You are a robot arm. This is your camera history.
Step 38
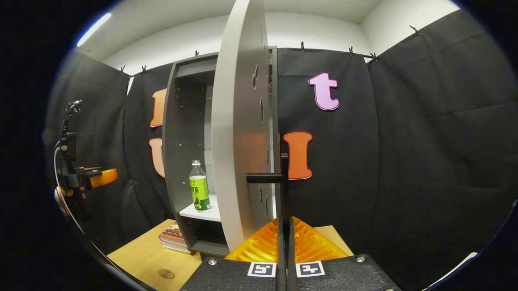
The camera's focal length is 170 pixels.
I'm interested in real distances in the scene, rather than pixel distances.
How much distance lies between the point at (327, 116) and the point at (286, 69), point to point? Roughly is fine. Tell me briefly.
Straight line: 0.46 meters.
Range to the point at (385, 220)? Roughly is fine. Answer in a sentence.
The depth is 0.74 meters.
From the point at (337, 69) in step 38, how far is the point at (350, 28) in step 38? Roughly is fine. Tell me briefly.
Approximately 0.78 meters.
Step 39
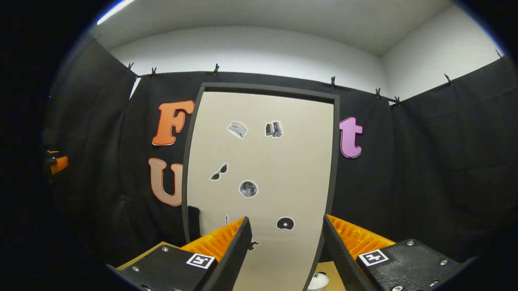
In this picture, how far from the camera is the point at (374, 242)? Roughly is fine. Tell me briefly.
Estimated at 0.07 meters.
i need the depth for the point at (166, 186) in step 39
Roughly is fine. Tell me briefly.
0.83 meters from the camera.
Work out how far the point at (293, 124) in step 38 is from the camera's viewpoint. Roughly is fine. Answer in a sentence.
The camera is 0.98 meters from the point at (293, 124) in step 38.
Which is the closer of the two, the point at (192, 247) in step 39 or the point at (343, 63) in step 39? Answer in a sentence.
Pretty sure it's the point at (192, 247) in step 39.
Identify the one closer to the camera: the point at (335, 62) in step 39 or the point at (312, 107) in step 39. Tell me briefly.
Looks like the point at (312, 107) in step 39.
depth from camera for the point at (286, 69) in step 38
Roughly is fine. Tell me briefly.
Approximately 1.00 meters.
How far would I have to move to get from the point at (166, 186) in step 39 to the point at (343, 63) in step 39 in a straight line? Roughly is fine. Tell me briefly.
Approximately 1.68 meters.
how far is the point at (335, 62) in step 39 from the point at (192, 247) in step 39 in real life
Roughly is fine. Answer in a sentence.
It comes to 1.53 meters.
